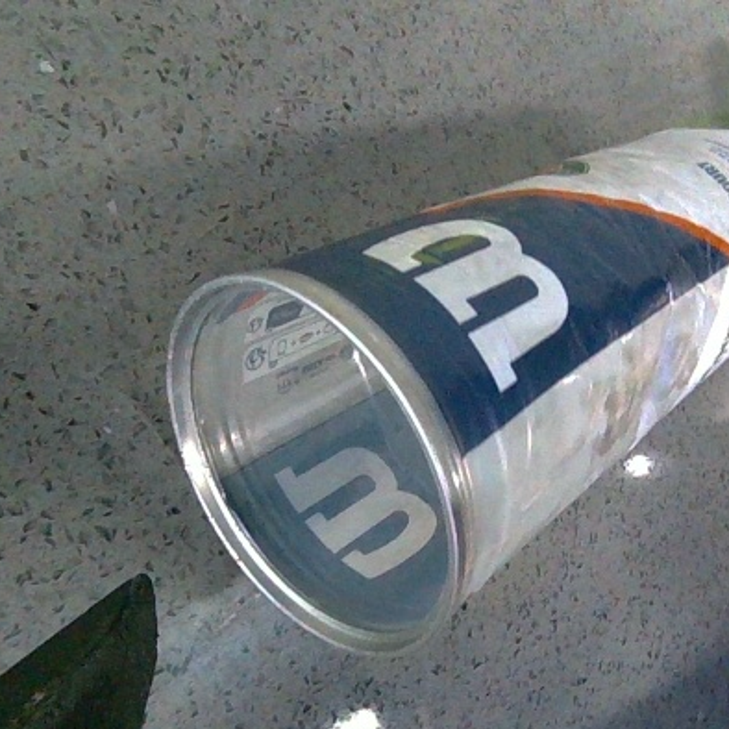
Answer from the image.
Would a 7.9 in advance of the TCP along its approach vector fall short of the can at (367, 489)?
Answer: Nope.
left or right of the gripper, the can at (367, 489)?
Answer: Left.
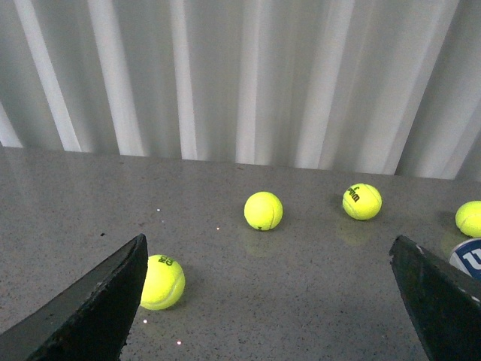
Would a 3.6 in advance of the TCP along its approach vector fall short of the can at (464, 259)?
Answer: Yep.
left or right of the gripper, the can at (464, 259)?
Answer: Right.
